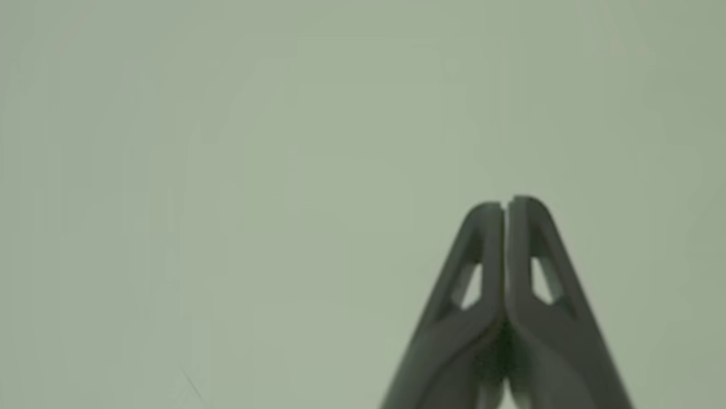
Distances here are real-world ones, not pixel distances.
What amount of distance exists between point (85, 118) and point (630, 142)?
18.32 inches

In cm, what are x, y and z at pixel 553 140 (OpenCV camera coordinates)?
(17.3, -5.8, 60.1)

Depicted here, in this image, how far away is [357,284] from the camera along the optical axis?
2.277 feet

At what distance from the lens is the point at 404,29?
546mm

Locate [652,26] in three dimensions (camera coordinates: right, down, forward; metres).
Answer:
(0.239, -0.147, 0.534)

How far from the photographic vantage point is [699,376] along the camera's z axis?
2.589 feet

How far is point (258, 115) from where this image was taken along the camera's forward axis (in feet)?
1.930

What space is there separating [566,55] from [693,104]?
0.435 feet

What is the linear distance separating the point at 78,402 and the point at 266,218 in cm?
32.1

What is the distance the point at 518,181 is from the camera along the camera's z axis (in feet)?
2.053

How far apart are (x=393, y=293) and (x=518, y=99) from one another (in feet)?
0.803

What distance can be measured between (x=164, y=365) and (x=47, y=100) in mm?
305

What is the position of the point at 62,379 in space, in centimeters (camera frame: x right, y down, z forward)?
(-30.5, 18.1, 75.9)

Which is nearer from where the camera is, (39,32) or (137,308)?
(39,32)

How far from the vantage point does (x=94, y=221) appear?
64.6cm

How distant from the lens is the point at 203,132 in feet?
1.950

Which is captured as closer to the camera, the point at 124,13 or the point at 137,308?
the point at 124,13

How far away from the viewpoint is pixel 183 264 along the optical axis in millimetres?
673

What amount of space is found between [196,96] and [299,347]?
0.296 m

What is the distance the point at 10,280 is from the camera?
2.246 feet
